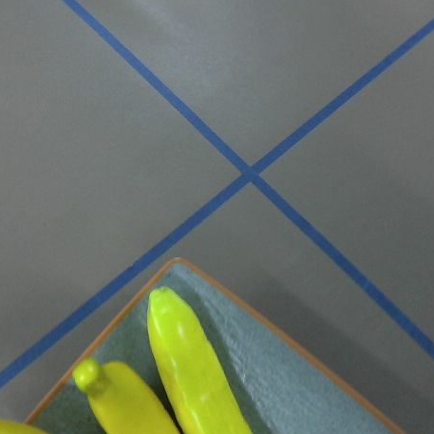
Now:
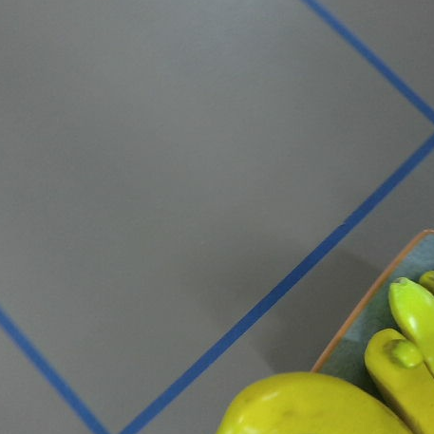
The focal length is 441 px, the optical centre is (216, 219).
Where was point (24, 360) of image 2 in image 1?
out of view
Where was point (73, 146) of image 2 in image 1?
out of view
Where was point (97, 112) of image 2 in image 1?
out of view
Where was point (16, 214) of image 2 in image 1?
out of view
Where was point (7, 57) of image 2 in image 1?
out of view
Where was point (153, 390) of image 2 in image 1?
out of view
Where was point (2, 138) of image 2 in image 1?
out of view
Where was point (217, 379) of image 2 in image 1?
out of view
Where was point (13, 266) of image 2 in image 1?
out of view
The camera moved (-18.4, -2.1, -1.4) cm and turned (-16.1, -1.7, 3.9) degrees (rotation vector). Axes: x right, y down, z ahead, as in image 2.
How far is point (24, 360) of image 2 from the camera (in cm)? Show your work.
In image 1: out of view, so can't triangulate
Depth ~ 36.6 cm
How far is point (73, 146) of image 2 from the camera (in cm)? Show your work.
In image 1: out of view, so can't triangulate
Depth ~ 39.3 cm
